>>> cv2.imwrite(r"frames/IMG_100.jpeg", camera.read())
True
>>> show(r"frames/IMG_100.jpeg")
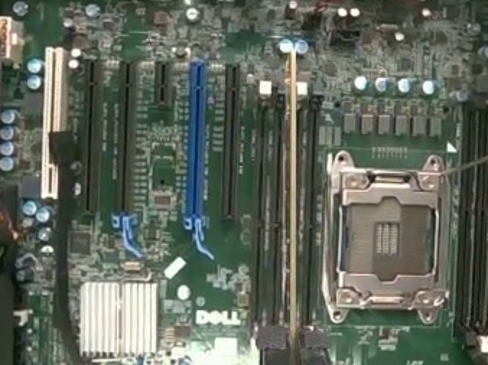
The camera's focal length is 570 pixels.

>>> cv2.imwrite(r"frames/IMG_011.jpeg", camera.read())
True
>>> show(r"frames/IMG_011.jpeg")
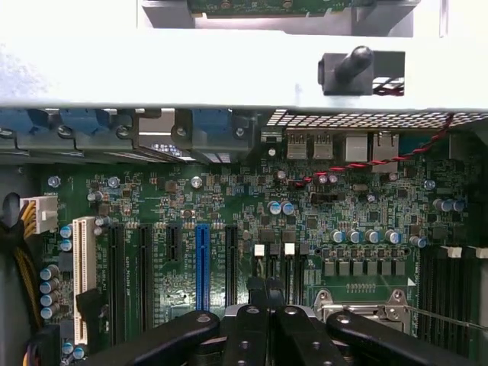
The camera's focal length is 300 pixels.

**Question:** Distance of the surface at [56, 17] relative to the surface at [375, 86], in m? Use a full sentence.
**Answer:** Between the surface at [375, 86] and the surface at [56, 17], the distance is 0.252m.

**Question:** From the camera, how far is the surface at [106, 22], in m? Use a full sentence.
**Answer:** From the viewpoint of this photo, the surface at [106, 22] is 0.223m away.

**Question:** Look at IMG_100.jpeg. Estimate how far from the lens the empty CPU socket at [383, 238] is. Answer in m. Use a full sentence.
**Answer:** Along the camera's viewing axis, the empty CPU socket at [383, 238] is 0.341m out.

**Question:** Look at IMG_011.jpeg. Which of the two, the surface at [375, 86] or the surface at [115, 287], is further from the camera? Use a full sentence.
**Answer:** Of the pair the surface at [375, 86] and the surface at [115, 287], the one farther out is the surface at [115, 287].

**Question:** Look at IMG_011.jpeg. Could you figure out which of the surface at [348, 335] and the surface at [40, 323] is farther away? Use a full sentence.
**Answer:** Out of the surface at [348, 335] and the surface at [40, 323], the one further from the camera is the surface at [40, 323].

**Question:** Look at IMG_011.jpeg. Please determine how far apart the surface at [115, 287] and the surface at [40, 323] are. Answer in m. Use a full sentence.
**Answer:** A string stretched from the surface at [115, 287] to the surface at [40, 323] would measure 0.059m.

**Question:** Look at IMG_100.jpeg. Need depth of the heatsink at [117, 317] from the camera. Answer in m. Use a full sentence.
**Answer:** In camera coordinates, the heatsink at [117, 317] has a depth of 0.335m.

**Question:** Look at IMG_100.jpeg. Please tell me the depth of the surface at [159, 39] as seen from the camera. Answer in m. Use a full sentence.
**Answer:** The distance from the camera to the surface at [159, 39] is 0.334m.

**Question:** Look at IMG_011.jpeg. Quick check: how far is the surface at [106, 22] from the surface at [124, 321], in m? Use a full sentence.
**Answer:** The distance of the surface at [106, 22] from the surface at [124, 321] is about 0.222m.

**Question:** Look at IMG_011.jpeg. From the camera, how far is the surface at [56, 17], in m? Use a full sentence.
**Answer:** The surface at [56, 17] lies at roughly 0.222m from the camera.

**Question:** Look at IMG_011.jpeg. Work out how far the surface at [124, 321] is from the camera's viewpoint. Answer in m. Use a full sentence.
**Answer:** Along the camera's viewing axis, the surface at [124, 321] is 0.215m out.

